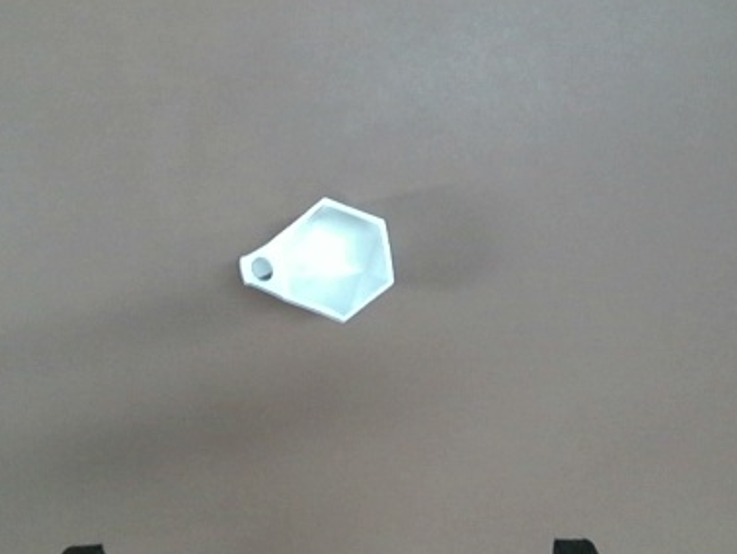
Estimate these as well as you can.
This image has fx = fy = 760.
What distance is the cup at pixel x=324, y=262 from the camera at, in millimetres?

630

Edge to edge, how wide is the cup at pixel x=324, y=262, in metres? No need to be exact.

0.11

